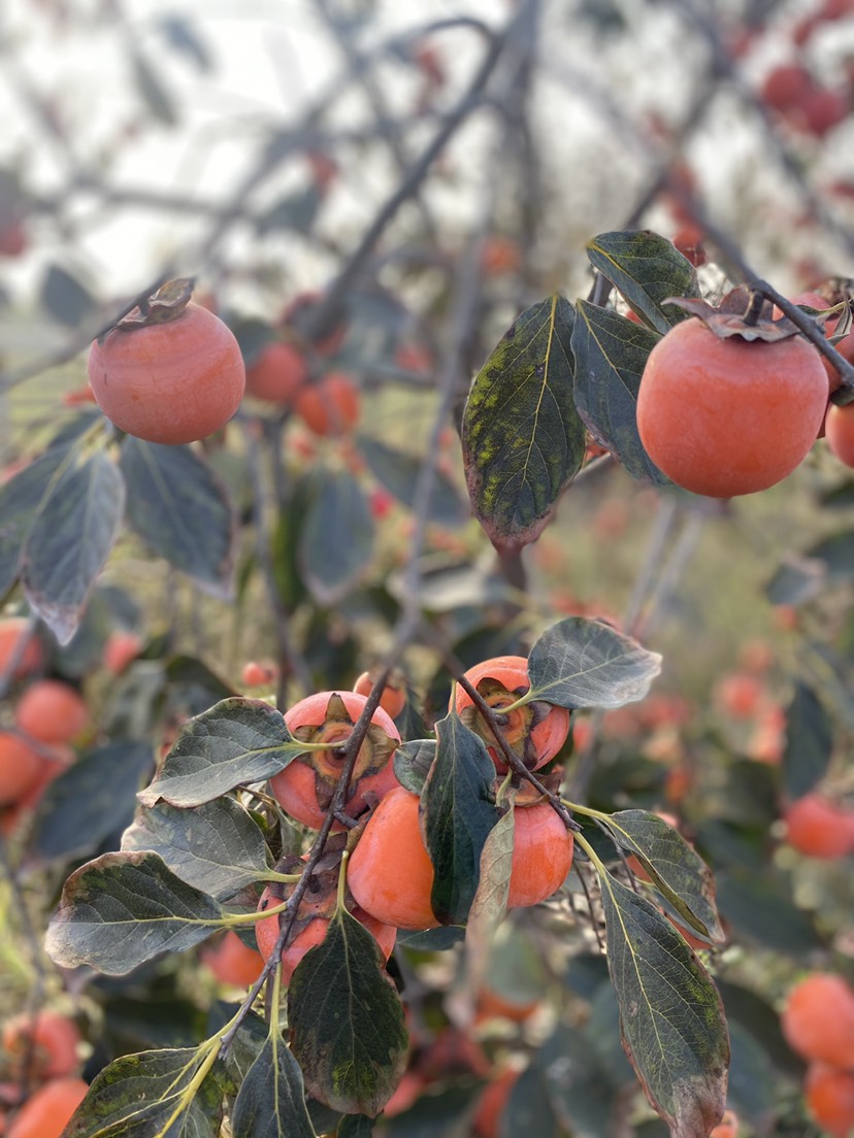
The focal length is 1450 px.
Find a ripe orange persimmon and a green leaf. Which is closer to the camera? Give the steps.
Ripe orange persimmon: at (729, 407), depth ≈ 50.2 cm
Green leaf: at (524, 427), depth ≈ 57.0 cm
Compare the depths: 50.2 < 57.0
Closer: ripe orange persimmon
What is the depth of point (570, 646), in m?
0.585
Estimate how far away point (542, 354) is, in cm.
57.5
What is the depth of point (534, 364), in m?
0.574
